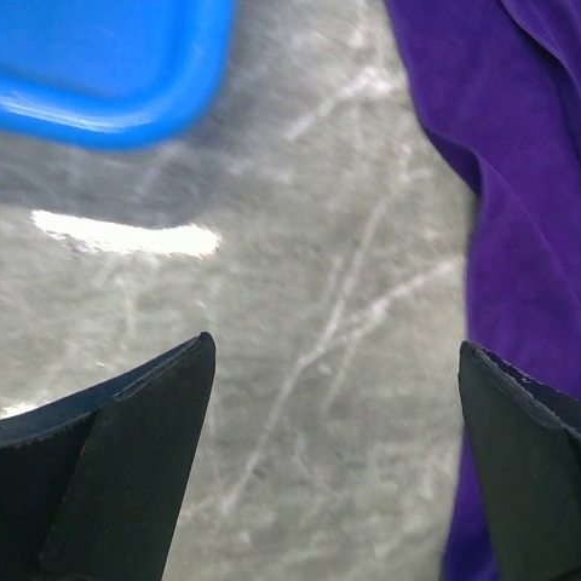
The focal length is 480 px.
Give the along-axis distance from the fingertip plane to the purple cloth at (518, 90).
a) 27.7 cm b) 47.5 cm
a
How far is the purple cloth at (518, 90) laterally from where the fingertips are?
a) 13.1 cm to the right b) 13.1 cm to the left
a
